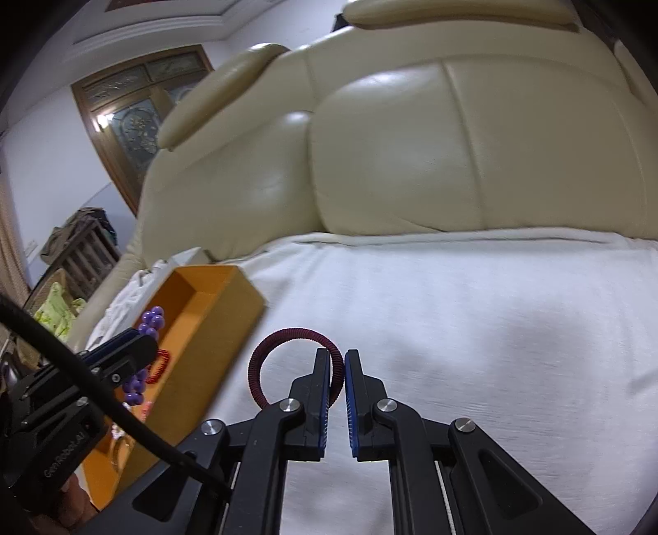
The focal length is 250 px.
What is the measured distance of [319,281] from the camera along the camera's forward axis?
0.298m

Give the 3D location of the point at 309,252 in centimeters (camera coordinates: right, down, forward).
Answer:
(-3.4, -5.4, 35.8)

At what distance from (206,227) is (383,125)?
387 mm

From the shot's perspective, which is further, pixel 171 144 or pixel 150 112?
pixel 150 112

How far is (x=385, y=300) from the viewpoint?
0.234 metres

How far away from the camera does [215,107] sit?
18.88 inches

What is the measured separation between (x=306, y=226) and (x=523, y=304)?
335 millimetres

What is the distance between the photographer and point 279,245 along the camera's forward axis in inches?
15.81

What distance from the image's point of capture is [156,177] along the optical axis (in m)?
0.723

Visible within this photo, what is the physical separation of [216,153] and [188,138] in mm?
232

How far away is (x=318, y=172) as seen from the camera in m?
0.361

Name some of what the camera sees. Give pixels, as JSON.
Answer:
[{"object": "dark red ring", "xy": [294, 362]}]

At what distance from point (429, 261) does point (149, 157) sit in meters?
3.264

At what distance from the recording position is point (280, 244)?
40.0cm

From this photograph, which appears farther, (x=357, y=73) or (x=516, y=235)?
(x=357, y=73)

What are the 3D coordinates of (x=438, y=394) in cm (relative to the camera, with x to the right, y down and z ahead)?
(6.9, 6.9, 14.7)

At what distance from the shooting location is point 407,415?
0.072 m

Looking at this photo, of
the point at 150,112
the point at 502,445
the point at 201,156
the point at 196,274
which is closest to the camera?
the point at 502,445
